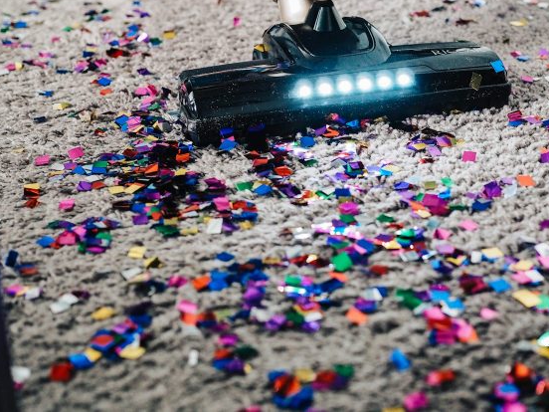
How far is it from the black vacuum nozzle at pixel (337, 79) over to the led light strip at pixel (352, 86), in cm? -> Approximately 1.2 cm
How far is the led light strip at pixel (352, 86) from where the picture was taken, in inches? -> Approximately 36.5 in
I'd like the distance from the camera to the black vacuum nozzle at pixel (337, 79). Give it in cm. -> Approximately 92.6 cm
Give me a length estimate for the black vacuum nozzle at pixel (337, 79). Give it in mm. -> Approximately 240 mm
